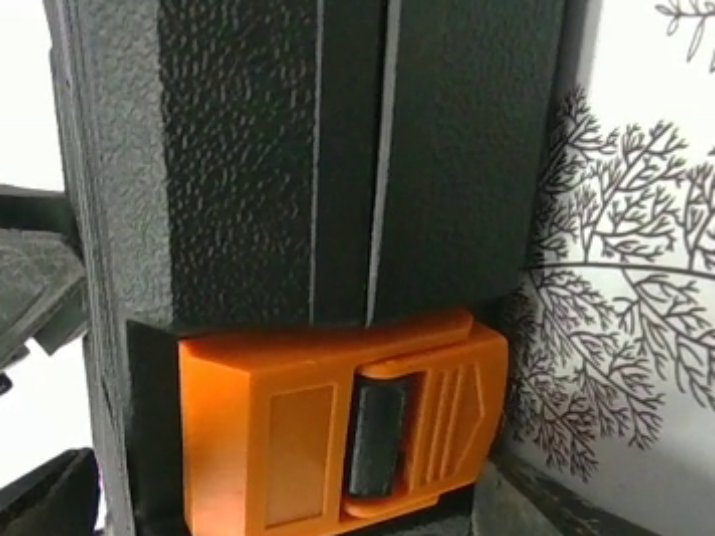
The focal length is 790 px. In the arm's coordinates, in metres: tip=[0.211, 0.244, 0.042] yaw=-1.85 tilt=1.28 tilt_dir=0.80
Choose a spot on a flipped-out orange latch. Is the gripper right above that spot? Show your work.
Flipped-out orange latch: at (268, 402)
Where the gripper would land: (282, 468)
Error right in the image ≈ 0.025 m
Error up in the image ≈ 0.027 m
Image right, in the arm's axes = (cos(yaw), sin(yaw)) = (cos(-1.85), sin(-1.85)) = (-0.276, -0.961)
Image up, in the arm's axes = (-sin(yaw), cos(yaw)) = (0.961, -0.276)
Move = error right · image right + error up · image up = 0.025 · (-0.276, -0.961) + 0.027 · (0.961, -0.276) = (0.019, -0.031) m
Target = tip + move = (0.211, 0.244) + (0.019, -0.031) = (0.230, 0.213) m
Length of the move = √(0.019² + (-0.031)²) = 0.036 m
Lined up (within 0.02 m)? 0.036 ≥ 0.02, so no
